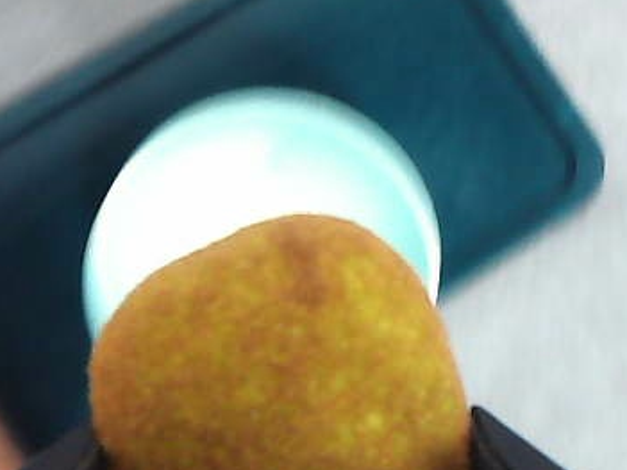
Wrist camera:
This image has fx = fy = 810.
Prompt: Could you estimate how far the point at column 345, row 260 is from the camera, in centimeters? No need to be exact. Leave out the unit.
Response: 12

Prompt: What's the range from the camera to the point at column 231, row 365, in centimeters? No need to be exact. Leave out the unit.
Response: 11

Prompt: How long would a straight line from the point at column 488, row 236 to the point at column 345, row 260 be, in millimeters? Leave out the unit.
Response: 238

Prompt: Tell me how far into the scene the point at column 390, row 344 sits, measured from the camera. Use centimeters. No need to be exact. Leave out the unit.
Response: 11

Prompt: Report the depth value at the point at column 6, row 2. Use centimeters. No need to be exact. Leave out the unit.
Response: 33

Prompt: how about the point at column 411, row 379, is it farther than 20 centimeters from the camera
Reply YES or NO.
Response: NO

